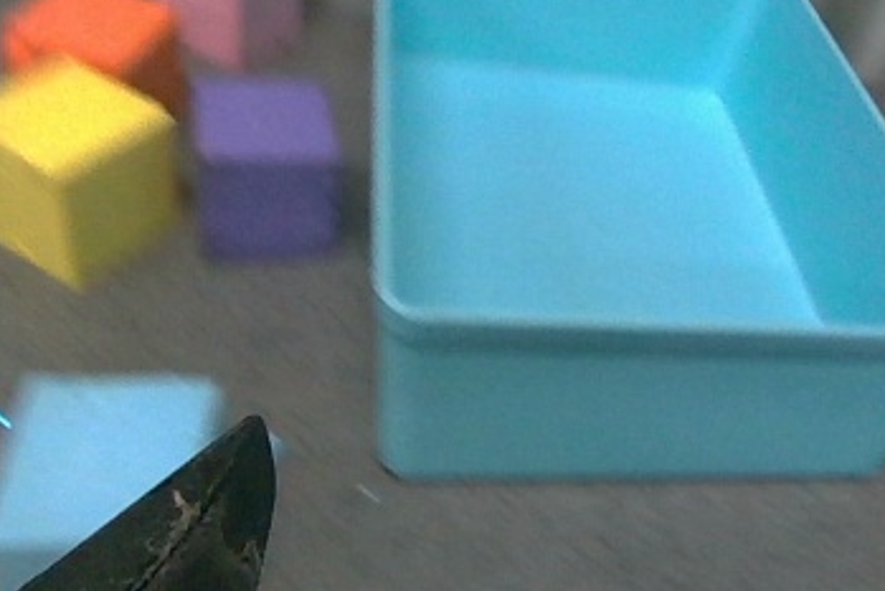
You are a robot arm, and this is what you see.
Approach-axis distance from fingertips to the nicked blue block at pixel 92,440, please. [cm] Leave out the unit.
15.7

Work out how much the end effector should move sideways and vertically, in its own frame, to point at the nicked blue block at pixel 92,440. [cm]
left by 16.0 and down by 14.4

